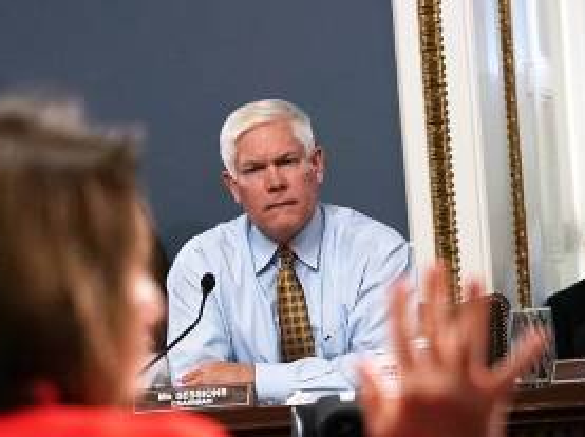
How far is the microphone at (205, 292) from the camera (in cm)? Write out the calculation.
Opposite edges: (211, 273), (149, 370)
True span across the view ≈ 21.3 cm
Span in pixels = √((211 - 149)² + (370 - 273)²) = 115 px
Focal length ≈ 4660 px
Distance from the camera = focal length · true span / span in pixels = 4660 · 21.3 / 115 = 863.1 cm
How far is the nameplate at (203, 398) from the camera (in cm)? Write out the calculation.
Opposite edges: (141, 397), (254, 396)
True span across the view ≈ 20.0 cm
Span in pixels = √((254 - 141)² + (397 - 396)²) = 113 px
Distance from the camera = focal length · true span / span in pixels = 4660 · 20.0 / 113 = 824.8 cm
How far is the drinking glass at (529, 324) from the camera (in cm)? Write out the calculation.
Opposite edges: (530, 307), (534, 383)
True span across the view ≈ 12.4 cm
Span in pixels = √((534 - 530)² + (383 - 307)²) = 76 px
Distance from the camera = focal length · true span / span in pixels = 4660 · 12.4 / 76 = 760.3 cm
